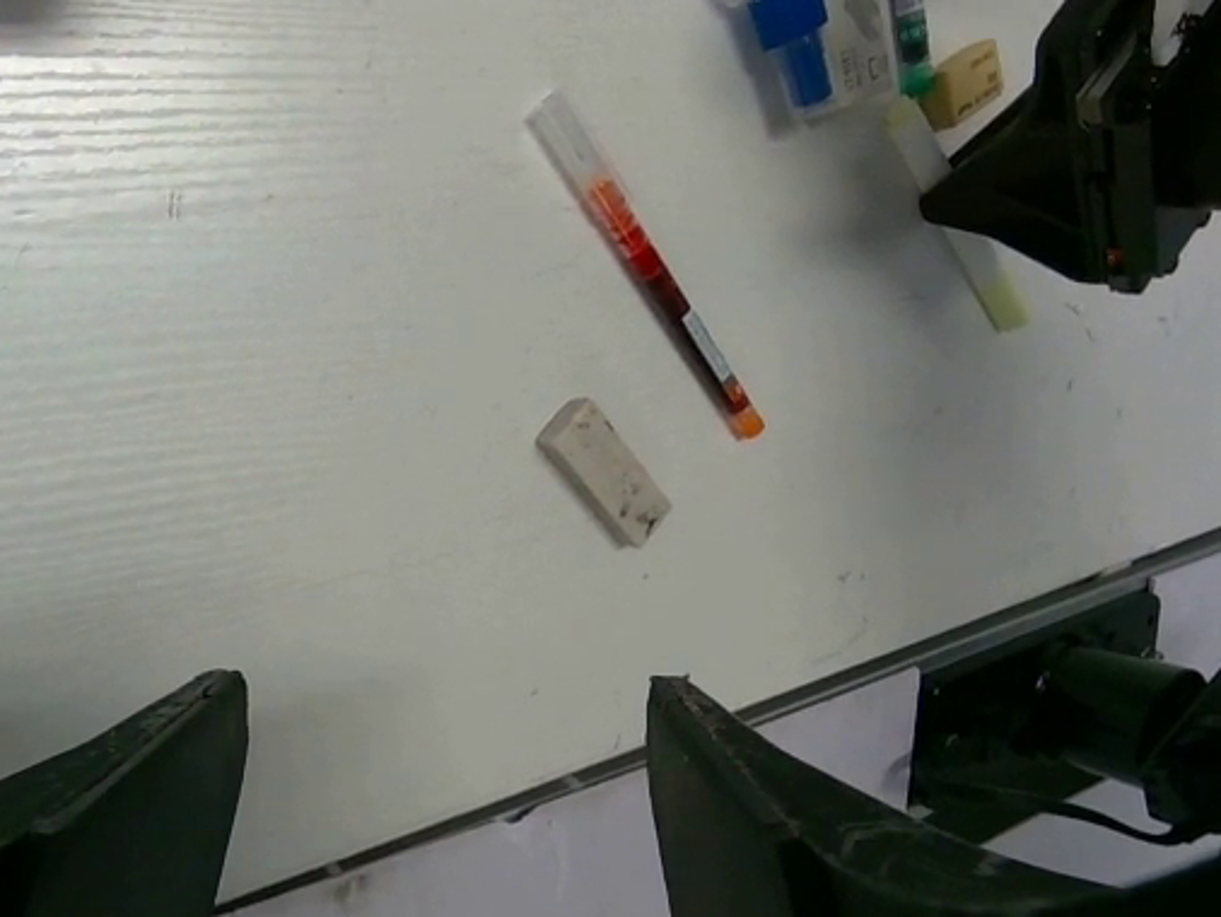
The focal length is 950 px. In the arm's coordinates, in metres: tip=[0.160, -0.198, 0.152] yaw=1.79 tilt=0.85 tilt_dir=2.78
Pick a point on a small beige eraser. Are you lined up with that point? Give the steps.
Small beige eraser: at (582, 445)
Going straight down, the gripper lands at: (195, 561)
Offset right in the picture: about 0.125 m
Offset up in the picture: about 0.029 m
Picture right, in the arm's axes = (cos(yaw), sin(yaw)) = (cos(1.79), sin(1.79)) = (-0.217, 0.976)
Picture up, in the arm's axes = (-sin(yaw), cos(yaw)) = (-0.976, -0.217)
Move = offset right * picture right + offset up * picture up = 0.125 * (-0.217, 0.976) + 0.029 * (-0.976, -0.217) = (-0.055, 0.116) m
New position = tip + move = (0.160, -0.198) + (-0.055, 0.116) = (0.105, -0.082) m
Length of the move = sqrt((-0.055)^2 + 0.116^2) = 0.128 m
Lined up (within 0.02 m)? 0.128 >= 0.02, so no
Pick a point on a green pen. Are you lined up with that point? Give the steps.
Green pen: at (920, 73)
Going straight down, the gripper lands at: (195, 561)
Offset right in the picture: about 0.282 m
Offset up in the picture: about 0.166 m
Picture right, in the arm's axes = (cos(yaw), sin(yaw)) = (cos(1.79), sin(1.79)) = (-0.217, 0.976)
Picture up, in the arm's axes = (-sin(yaw), cos(yaw)) = (-0.976, -0.217)
Move = offset right * picture right + offset up * picture up = 0.282 * (-0.217, 0.976) + 0.166 * (-0.976, -0.217) = (-0.223, 0.239) m
New position = tip + move = (0.160, -0.198) + (-0.223, 0.239) = (-0.063, 0.041) m
Length of the move = sqrt((-0.223)^2 + 0.239^2) = 0.327 m
Lined up (within 0.02 m)? 0.327 >= 0.02, so no
